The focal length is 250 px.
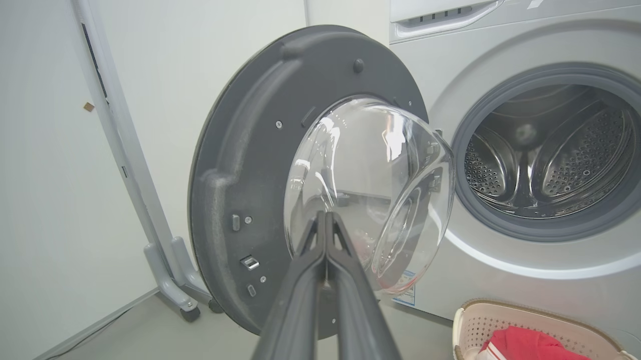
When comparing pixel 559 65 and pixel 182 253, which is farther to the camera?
pixel 182 253

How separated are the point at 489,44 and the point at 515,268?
1.510ft

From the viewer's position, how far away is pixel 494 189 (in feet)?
1.80

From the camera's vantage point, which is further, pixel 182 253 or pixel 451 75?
pixel 182 253

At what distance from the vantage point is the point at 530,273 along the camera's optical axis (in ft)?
1.68

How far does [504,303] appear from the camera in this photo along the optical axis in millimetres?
554

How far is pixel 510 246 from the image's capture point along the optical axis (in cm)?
53.5

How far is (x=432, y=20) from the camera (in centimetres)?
42.9

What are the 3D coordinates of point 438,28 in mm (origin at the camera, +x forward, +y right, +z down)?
(431, 211, -294)

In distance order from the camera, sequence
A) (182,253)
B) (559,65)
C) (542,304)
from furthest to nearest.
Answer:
1. (182,253)
2. (542,304)
3. (559,65)

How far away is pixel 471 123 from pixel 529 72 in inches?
4.72

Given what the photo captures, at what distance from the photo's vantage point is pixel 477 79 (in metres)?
0.45

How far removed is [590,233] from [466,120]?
1.060 feet

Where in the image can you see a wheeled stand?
(127, 170)

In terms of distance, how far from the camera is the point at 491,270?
0.56 metres

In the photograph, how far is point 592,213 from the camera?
1.445ft

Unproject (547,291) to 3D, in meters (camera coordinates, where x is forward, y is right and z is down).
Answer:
(0.506, 0.485, 0.215)

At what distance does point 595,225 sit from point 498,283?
21.8 cm
